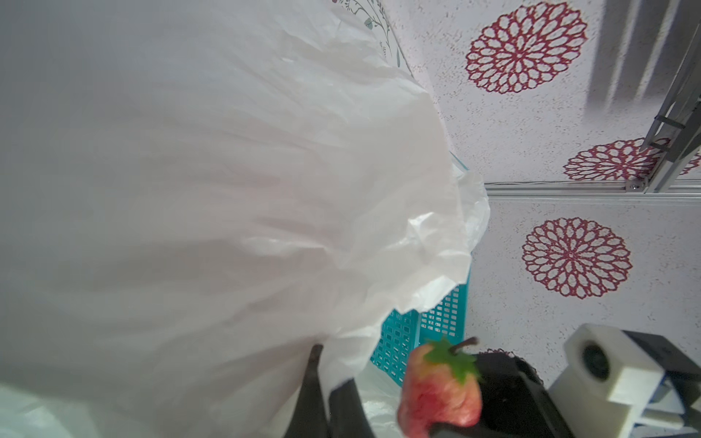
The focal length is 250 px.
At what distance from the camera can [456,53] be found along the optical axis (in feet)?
1.52

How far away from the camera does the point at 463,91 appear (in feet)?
1.75

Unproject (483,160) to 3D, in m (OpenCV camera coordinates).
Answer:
(0.449, -0.160, 0.718)

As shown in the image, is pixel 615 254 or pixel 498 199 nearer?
pixel 615 254

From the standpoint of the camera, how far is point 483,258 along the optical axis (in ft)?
2.57

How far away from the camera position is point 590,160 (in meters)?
0.59

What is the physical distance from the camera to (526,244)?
28.77 inches

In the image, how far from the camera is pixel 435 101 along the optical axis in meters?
0.58

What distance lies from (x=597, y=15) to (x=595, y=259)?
55.6cm

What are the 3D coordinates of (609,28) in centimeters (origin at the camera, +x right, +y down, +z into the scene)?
(41.4, -26.3, 36.2)

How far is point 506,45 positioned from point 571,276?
1.931 feet

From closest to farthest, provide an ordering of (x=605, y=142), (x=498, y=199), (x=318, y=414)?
(x=318, y=414) → (x=605, y=142) → (x=498, y=199)

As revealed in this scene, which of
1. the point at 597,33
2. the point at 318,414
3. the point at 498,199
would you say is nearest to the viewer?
the point at 318,414

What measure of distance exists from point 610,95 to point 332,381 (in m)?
0.68

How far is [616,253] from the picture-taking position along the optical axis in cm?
61.4

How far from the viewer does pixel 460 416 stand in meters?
0.16

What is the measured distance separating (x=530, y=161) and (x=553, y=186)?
0.13 m

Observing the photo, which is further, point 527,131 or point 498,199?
point 498,199

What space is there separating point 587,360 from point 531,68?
0.49 metres

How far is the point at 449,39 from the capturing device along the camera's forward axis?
1.455 ft

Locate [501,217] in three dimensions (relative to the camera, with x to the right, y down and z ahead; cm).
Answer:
(55.5, -0.2, 79.4)

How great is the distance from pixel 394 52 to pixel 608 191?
2.260 ft

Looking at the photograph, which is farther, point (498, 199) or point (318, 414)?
point (498, 199)
